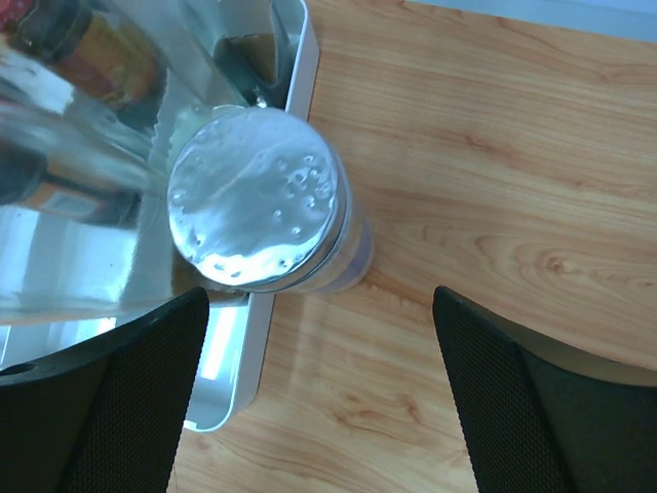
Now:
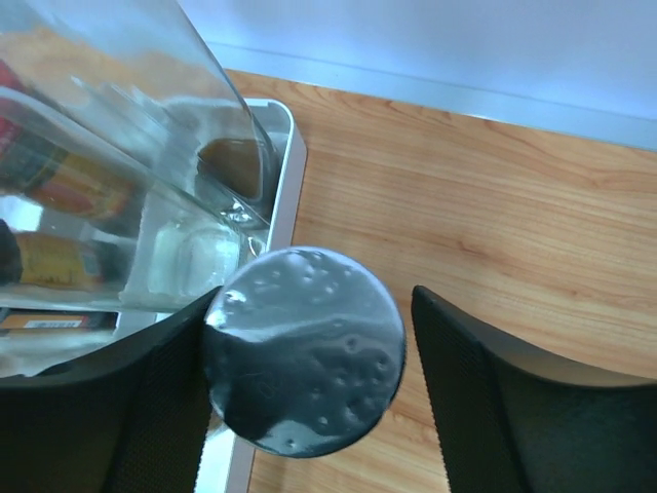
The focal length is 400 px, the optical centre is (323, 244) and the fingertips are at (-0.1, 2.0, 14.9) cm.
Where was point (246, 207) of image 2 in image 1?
[263, 94]
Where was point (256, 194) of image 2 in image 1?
[272, 81]
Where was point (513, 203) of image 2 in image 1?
[522, 99]
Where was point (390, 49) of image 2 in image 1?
out of view
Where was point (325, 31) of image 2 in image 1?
out of view
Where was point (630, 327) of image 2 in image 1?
[631, 214]
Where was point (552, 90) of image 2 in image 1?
out of view
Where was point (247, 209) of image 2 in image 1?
[264, 95]
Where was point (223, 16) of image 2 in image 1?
out of view
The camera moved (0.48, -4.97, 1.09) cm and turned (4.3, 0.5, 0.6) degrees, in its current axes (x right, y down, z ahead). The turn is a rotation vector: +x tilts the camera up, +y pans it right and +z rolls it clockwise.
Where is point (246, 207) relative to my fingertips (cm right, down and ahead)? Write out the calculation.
In image 1: (263, 94)
Lens distortion: small
With the camera's turn undone = (263, 94) rotated by (-4.3, -0.5, -0.6) degrees = (260, 128)
Shift in y = 128 − 207 = -79 px
Pixels from centre = 128 − 244 = -116 px
Depth = (focal length × move down − pixels from centre × move ahead) ÷ shift = (400 × (-4.97) − (-116) × 1.09) ÷ (-79) = (-1988 − (-126.44)) ÷ (-79) = -1861.56 ÷ (-79) = 23.6 cm
Right of the camera = (x − centre x) × depth ÷ focal length = (246 − 323) × 23.6 ÷ 400 = -4.5 cm
Down from the camera = (y − centre y) × depth ÷ focal length = (207 − 244) × 23.6 ÷ 400 = -2.2 cm
From the fingertips = (right, down, depth) − fingertips = (-4.5, -2.2, 23.6) − (-0.1, 2.0, 14.9) = (-4.4, -4.2, 8.7) cm
Between the fingers? no
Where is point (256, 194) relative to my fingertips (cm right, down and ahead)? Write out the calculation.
In image 1: (272, 81)
Lens distortion: small
With the camera's turn undone = (272, 81) rotated by (-4.3, -0.5, -0.6) degrees = (268, 115)
Shift in y = 115 − 194 = -79 px
Pixels from centre = 115 − 244 = -129 px
Depth = (focal length × move down − pixels from centre × move ahead) ÷ shift = (400 × (-4.97) − (-129) × 1.09) ÷ (-79) = (-1988 − (-140.61)) ÷ (-79) = -1847.39 ÷ (-79) = 23.4 cm
Right of the camera = (x − centre x) × depth ÷ focal length = (256 − 323) × 23.4 ÷ 400 = -3.9 cm
Down from the camera = (y − centre y) × depth ÷ focal length = (194 − 244) × 23.4 ÷ 400 = -2.9 cm
From the fingertips = (right, down, depth) − fingertips = (-3.9, -2.9, 23.4) − (-0.1, 2.0, 14.9) = (-3.8, -4.9, 8.5) cm
Between the fingers? no
